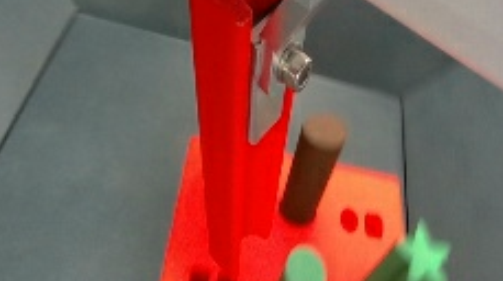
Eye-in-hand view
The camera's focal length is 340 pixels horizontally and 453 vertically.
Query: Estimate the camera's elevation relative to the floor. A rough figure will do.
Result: It's 36 cm up.
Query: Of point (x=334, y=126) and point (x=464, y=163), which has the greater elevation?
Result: Point (x=334, y=126) is higher.
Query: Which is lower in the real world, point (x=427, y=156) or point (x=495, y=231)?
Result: It's point (x=427, y=156).
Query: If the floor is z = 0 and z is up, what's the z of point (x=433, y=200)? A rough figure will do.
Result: Its height is 3 cm.
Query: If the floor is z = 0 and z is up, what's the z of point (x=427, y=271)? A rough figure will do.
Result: Its height is 15 cm.
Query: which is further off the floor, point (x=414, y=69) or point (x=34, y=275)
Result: Point (x=414, y=69) is higher.
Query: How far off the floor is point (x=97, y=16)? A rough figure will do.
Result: Its height is 0 cm.
